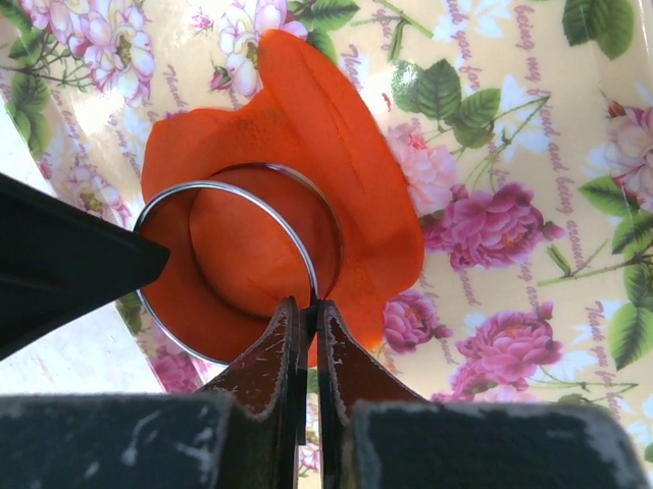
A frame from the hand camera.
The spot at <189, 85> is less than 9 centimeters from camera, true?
No

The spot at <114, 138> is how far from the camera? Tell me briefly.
Depth: 18.3 centimeters.

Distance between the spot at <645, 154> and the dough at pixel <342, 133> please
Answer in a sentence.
I'd say 9.0 centimeters.

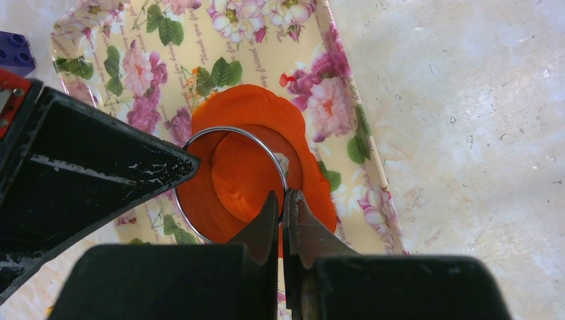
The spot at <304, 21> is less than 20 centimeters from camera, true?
Yes

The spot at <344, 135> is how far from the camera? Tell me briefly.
Depth: 16.1 centimeters.

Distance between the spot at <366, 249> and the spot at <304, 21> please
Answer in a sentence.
I'd say 13.4 centimeters.

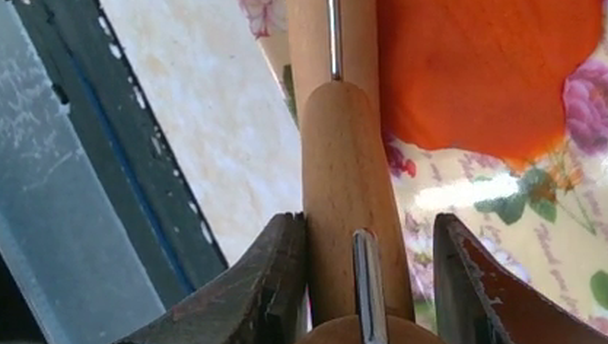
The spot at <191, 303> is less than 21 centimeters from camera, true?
Yes

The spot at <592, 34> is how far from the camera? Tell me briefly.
Depth: 16.2 centimeters.

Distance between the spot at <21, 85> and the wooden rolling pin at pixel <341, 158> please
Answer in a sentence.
I'd say 46.4 centimeters.

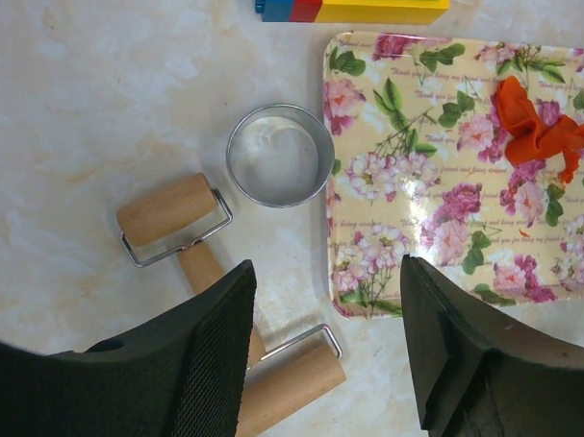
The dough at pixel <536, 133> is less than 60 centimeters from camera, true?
Yes

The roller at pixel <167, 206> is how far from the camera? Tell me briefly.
Depth: 27.2 centimeters.

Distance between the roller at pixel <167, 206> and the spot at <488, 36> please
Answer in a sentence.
I'd say 28.8 centimeters.

